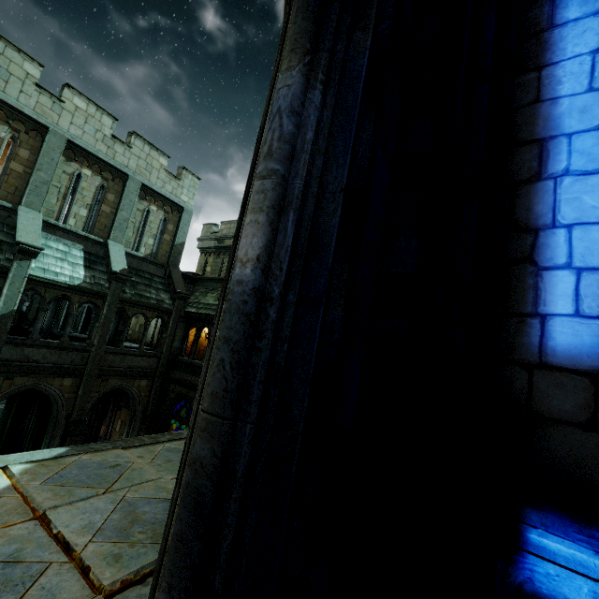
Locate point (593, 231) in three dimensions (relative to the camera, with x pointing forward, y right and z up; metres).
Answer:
(1.98, 1.94, 0.45)

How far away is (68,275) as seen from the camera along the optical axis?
11797 millimetres

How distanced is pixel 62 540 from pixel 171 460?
1.61m

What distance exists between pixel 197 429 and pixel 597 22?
3839 millimetres

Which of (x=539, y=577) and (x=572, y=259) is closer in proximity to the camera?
(x=539, y=577)

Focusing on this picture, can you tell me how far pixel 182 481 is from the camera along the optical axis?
1.22 metres

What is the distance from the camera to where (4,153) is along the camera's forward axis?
1329cm

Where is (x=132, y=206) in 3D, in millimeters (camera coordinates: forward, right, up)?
(14641, -8167, 4552)

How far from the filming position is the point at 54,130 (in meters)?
11.9

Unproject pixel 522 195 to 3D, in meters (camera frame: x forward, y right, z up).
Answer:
(2.24, 1.67, 0.78)

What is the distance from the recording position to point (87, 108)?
12.9 meters

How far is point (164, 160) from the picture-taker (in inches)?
626

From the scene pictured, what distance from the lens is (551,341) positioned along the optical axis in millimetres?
1945

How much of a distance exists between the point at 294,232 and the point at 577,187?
2200 millimetres

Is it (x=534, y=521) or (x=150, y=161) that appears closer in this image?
(x=534, y=521)

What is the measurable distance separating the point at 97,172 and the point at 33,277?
224 inches

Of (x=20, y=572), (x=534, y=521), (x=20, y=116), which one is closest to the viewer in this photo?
(x=534, y=521)

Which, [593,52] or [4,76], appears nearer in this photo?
[593,52]

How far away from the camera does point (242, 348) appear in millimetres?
1096

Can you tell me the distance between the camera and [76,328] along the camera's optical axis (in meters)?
21.7

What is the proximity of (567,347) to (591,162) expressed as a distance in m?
1.30

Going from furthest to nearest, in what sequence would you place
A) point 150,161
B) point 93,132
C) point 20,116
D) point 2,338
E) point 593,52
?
point 150,161
point 93,132
point 20,116
point 2,338
point 593,52

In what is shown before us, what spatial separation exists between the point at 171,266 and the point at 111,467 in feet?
48.4
